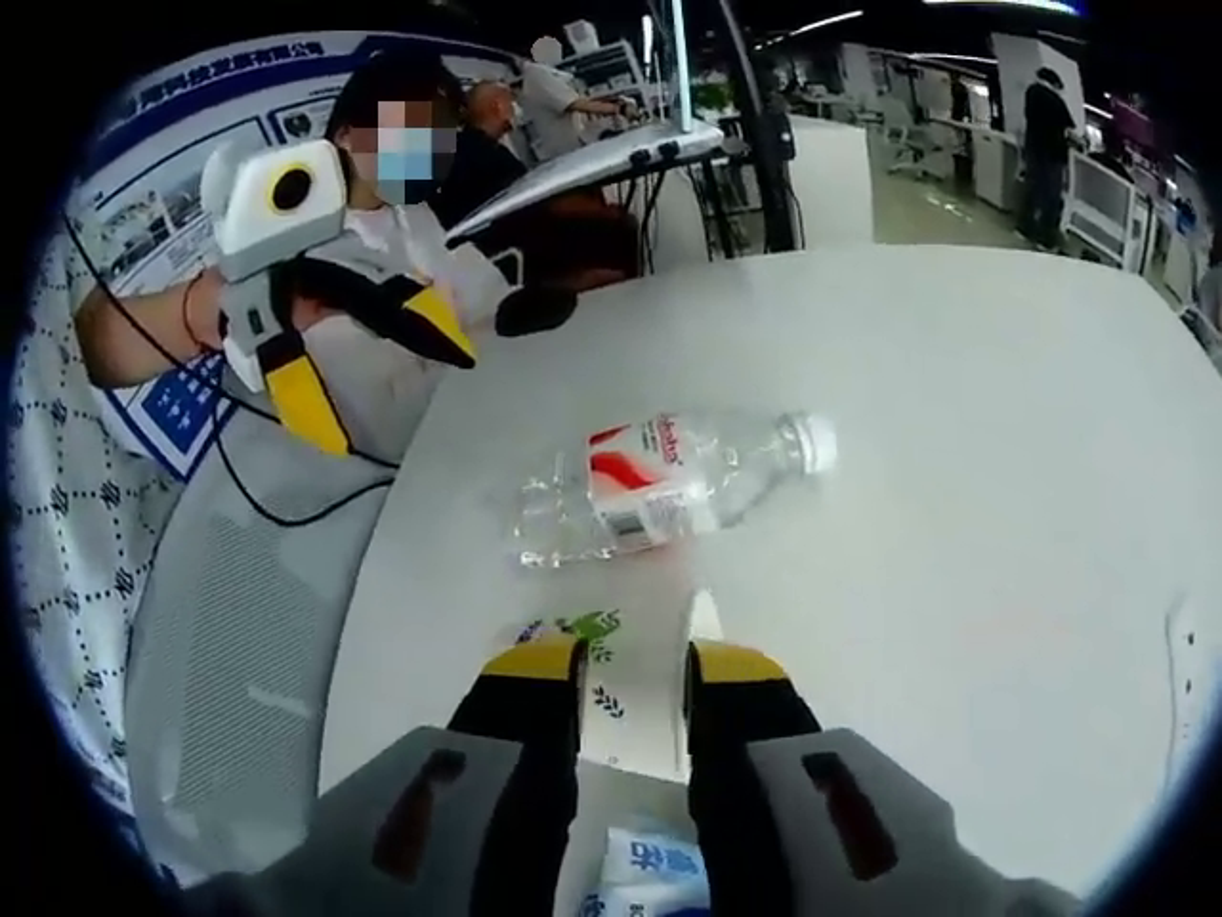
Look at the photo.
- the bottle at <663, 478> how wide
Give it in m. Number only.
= 0.056
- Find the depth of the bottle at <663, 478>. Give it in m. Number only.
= 0.167
